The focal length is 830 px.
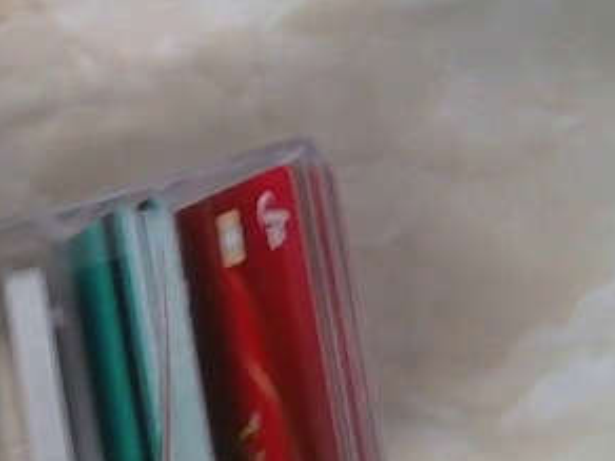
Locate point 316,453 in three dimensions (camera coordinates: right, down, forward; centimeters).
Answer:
(0.2, 4.3, 16.0)

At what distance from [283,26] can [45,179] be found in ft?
0.268

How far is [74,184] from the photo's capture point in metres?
0.237

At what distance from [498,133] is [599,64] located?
2.8 centimetres

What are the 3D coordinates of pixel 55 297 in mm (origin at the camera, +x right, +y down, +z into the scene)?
(-57, 15, 183)

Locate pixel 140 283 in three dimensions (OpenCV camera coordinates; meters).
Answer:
(-0.035, 0.011, 0.170)

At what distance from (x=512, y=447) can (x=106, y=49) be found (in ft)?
0.505

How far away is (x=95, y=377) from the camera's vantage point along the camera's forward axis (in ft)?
0.591

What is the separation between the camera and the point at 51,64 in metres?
0.240

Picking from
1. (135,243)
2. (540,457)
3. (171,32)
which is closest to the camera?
(135,243)

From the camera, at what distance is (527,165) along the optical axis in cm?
21.7

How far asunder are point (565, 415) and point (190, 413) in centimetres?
9.8

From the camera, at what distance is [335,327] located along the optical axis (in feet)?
0.526

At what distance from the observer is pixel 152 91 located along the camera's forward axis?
9.22 inches

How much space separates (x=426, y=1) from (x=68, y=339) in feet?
0.409

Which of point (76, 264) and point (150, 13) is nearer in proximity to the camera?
point (76, 264)

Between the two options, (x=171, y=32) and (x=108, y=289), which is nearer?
(x=108, y=289)

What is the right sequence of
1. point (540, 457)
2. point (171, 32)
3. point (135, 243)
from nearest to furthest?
point (135, 243) → point (540, 457) → point (171, 32)

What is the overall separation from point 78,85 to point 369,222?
0.093m

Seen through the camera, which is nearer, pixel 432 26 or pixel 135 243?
pixel 135 243

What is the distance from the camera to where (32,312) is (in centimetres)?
17.9

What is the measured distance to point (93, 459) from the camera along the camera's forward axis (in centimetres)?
18.0

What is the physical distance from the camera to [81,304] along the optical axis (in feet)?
0.600
